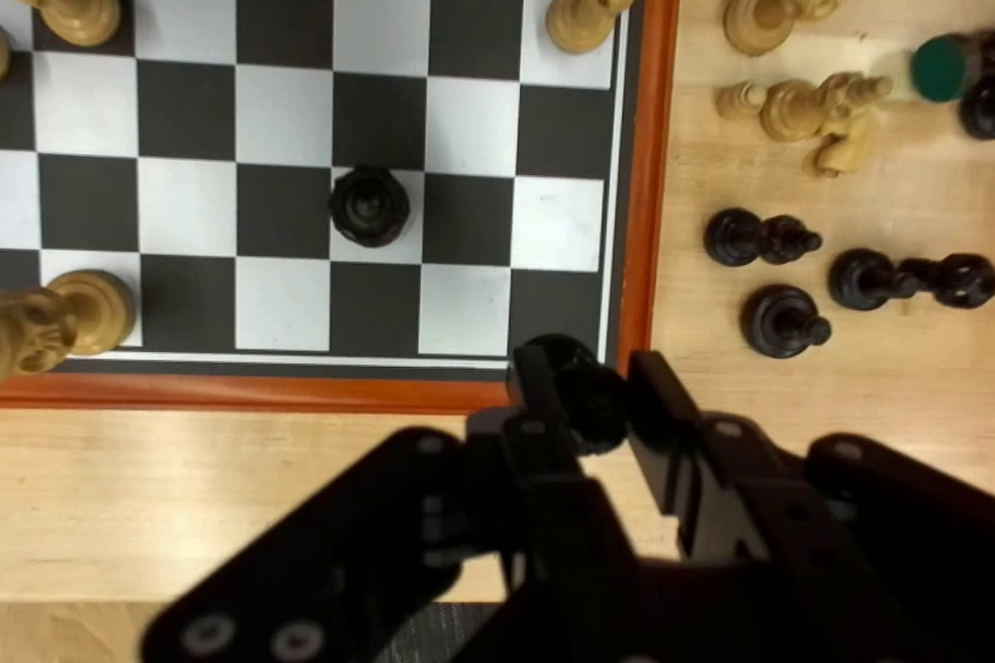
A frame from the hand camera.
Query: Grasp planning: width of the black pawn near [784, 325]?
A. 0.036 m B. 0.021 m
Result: A.
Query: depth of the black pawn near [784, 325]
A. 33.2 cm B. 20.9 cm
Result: A.
